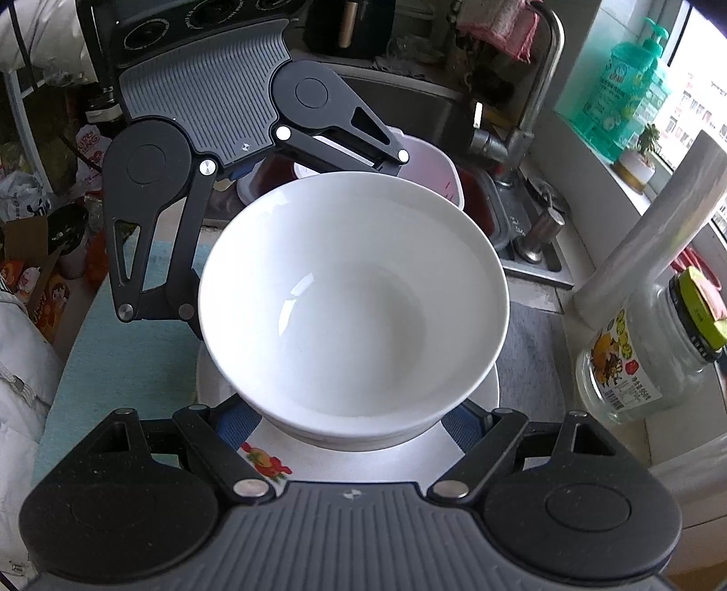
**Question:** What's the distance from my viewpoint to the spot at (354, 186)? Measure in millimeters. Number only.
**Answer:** 132

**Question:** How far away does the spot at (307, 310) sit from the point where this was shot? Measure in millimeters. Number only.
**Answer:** 145

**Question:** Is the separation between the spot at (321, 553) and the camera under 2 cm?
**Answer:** No

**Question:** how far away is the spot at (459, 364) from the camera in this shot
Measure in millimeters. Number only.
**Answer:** 111

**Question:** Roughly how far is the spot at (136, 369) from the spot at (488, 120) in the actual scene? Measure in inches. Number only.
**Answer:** 28.2

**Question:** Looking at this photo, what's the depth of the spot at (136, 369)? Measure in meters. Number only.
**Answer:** 0.202

